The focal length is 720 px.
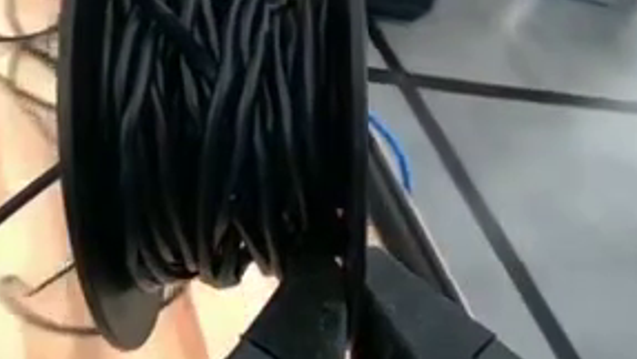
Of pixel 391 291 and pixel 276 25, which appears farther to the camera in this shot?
pixel 276 25

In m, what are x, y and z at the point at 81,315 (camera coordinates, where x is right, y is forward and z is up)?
(-0.116, 0.344, -0.066)

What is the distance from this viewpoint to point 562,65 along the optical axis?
111.59 inches

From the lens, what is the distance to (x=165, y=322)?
0.362 metres

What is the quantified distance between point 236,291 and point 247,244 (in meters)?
0.288

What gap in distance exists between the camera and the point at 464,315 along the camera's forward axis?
8.0cm

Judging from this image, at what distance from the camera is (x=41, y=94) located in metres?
0.426

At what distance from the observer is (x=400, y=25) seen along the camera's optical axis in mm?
2478

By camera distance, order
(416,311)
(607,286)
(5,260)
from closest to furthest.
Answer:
(416,311)
(5,260)
(607,286)

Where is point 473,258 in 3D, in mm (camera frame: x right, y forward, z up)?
(382, 1819, -195)

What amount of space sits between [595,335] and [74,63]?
6.268 ft

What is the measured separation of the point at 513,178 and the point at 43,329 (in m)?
1.936

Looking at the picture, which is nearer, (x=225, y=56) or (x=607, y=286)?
(x=225, y=56)

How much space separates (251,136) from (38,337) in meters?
0.261

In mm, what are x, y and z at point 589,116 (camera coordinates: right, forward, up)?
(966, 2628, 229)

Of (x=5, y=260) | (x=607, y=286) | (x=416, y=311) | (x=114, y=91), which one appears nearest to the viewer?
(x=416, y=311)

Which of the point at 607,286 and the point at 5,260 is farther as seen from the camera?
the point at 607,286

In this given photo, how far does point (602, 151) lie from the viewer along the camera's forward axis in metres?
2.487

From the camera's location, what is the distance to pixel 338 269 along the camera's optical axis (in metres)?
0.095

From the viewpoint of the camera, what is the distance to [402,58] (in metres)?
2.332

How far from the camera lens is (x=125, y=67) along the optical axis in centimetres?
10.8

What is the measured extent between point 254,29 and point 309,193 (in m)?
0.027

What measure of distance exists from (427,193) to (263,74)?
182.0 centimetres
